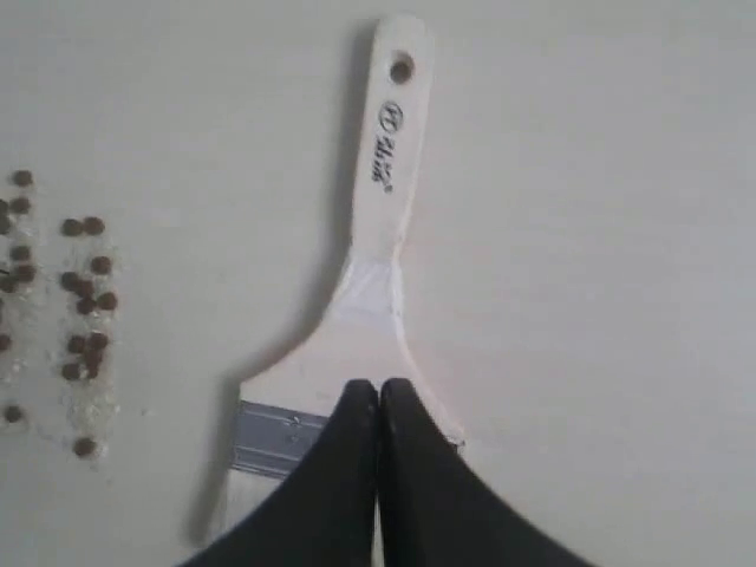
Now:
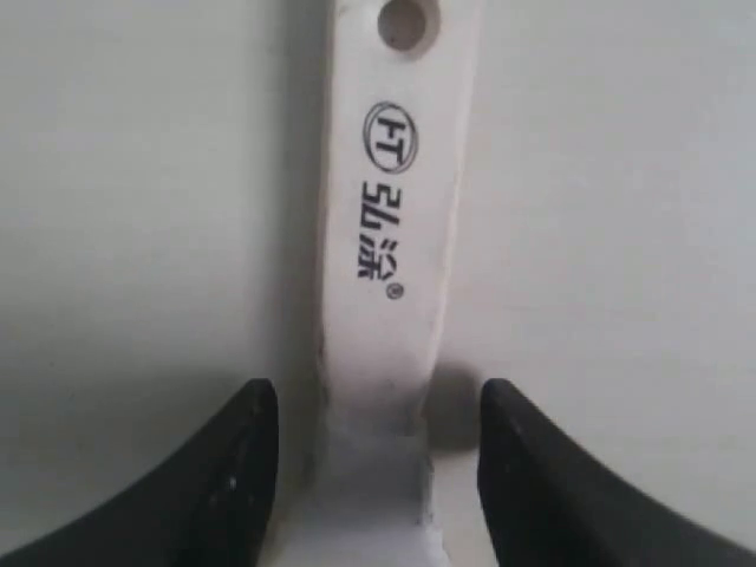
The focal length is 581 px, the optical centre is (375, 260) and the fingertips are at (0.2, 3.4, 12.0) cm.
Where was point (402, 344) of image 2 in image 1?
[389, 216]
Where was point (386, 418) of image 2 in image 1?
[378, 254]
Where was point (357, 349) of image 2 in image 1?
[367, 215]
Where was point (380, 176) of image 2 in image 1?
[385, 133]
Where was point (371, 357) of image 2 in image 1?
[373, 220]
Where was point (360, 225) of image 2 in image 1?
[374, 155]
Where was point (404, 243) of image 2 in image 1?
[394, 166]
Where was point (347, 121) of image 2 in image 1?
[372, 108]
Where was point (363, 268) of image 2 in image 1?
[374, 176]
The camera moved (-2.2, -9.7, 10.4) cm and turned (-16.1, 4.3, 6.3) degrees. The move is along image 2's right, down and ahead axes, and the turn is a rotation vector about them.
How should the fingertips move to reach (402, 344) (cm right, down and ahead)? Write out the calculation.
Match in image 1: (389, 216)
Lens distortion: small
With the camera's turn undone = (389, 216) rotated by (16.1, -4.3, -6.3) degrees = (330, 45)
Parallax in y = 45 - 344 = -299 px
Pixels from centre = 45 - 260 = -215 px
Depth = (focal length * move down - pixels from centre * move ahead) / parallax = (581 * (-9.7) - (-215) * 10.4) / (-299) = (-5635.7 - (-2236)) / (-299) = -3399.7 / (-299) = 11.4 cm
Right of the camera = (x - centre x) * depth / focal length = (402 - 375) * 11.4 / 581 = 0.5 cm
Down from the camera = (y - centre y) * depth / focal length = (344 - 260) * 11.4 / 581 = 1.6 cm
Offset = (right, down, depth) - fingertips = (0.5, 1.6, 11.4) - (0.2, 3.4, 12.0) = (0.3, -1.8, -0.6) cm
Between the fingers? no
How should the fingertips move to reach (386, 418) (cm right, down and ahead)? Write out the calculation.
Match in image 1: (378, 254)
Lens distortion: small
With the camera's turn undone = (378, 254) rotated by (16.1, -4.3, -6.3) degrees = (323, 88)
Parallax in y = 88 - 418 = -330 px
Pixels from centre = 88 - 260 = -172 px
Depth = (focal length * move down - pixels from centre * move ahead) / parallax = (581 * (-9.7) - (-172) * 10.4) / (-330) = (-5635.7 - (-1788.8)) / (-330) = -3846.9 / (-330) = 11.7 cm
Right of the camera = (x - centre x) * depth / focal length = (386 - 375) * 11.7 / 581 = 0.2 cm
Down from the camera = (y - centre y) * depth / focal length = (418 - 260) * 11.7 / 581 = 3.2 cm
Offset = (right, down, depth) - fingertips = (0.2, 3.2, 11.7) - (0.2, 3.4, 12.0) = (0.0, -0.2, -0.3) cm
Between the fingers? yes
